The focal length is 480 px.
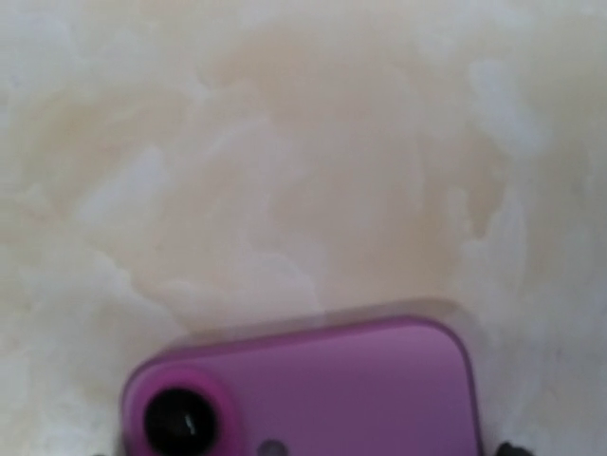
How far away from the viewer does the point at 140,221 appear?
0.098m

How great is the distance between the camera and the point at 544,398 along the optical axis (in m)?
0.094

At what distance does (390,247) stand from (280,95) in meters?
0.039

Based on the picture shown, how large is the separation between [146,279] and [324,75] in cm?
5.7

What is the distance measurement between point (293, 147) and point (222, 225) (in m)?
0.022

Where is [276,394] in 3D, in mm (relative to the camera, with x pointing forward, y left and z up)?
(85, 4, -30)

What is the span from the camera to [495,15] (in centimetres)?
10.3

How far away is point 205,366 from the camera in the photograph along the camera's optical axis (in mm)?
87

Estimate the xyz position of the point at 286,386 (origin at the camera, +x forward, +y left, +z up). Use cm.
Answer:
(8.5, 0.2, -2.8)

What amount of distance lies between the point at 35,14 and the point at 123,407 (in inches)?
3.69

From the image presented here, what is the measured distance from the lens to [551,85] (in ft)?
0.331

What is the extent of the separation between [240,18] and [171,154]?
3.4 centimetres

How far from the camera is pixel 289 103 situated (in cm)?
10.1

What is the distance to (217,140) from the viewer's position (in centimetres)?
10.0

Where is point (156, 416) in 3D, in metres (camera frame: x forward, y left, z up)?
(0.086, 0.027, -0.036)

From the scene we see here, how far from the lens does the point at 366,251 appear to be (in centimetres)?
9.7

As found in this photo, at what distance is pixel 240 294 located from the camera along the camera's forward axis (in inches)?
3.80
